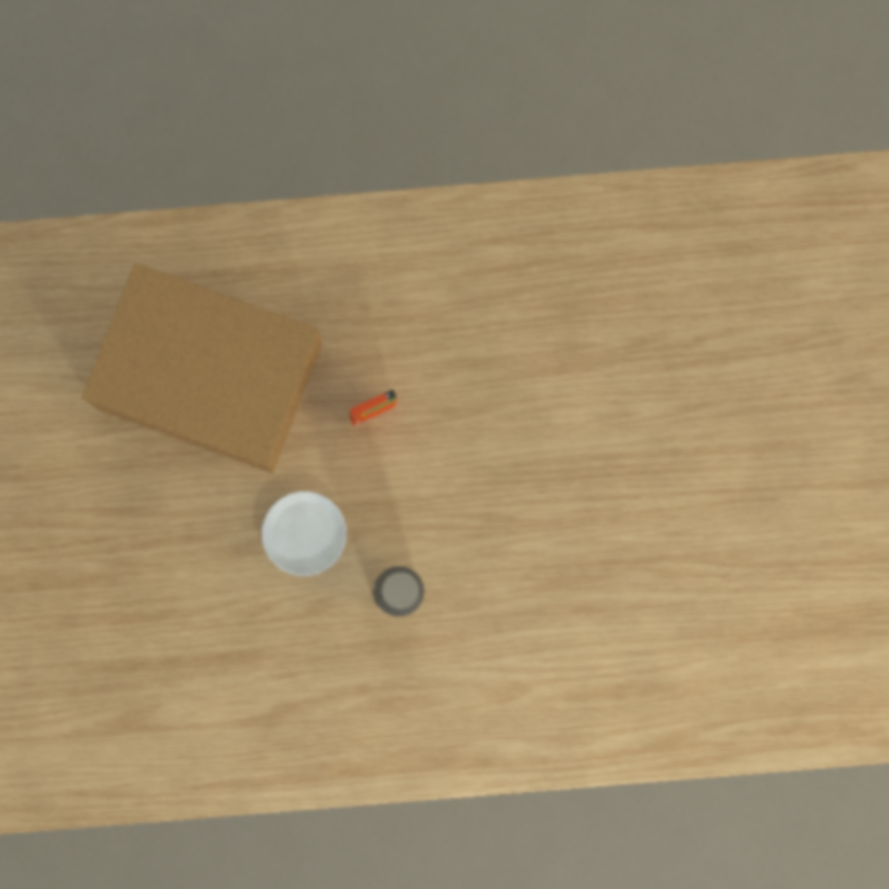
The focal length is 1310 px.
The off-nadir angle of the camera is 8°.
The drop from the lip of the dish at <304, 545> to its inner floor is 0.010 meters.
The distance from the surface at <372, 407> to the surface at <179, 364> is 0.176 meters.
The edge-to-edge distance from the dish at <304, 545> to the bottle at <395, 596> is 0.040 meters.
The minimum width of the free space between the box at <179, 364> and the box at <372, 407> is 0.049 meters.
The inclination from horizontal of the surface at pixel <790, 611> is 0°.
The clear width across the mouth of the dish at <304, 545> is 0.075 meters.
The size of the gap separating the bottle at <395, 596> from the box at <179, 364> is 0.137 meters.
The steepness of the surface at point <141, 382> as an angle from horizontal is 0°.
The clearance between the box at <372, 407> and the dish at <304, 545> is 0.072 meters.
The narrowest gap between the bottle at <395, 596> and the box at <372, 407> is 0.138 meters.
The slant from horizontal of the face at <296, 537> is 0°.
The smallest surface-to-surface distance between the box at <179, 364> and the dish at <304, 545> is 0.025 meters.
